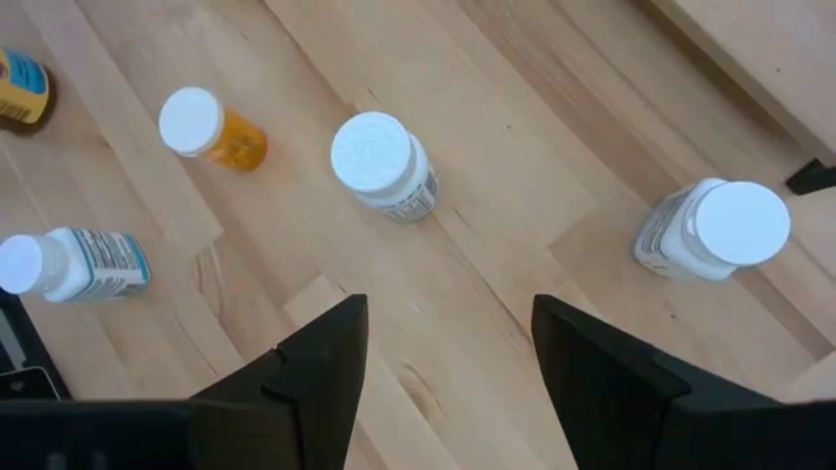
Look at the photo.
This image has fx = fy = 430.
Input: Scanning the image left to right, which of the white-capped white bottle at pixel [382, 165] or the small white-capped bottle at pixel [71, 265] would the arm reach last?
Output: the white-capped white bottle
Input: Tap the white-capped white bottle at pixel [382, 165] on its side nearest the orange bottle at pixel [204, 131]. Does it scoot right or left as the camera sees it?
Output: right
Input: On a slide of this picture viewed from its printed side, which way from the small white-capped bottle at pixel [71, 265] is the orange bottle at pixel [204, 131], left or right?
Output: right
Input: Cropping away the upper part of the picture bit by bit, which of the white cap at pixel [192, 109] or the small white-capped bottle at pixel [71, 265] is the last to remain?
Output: the small white-capped bottle
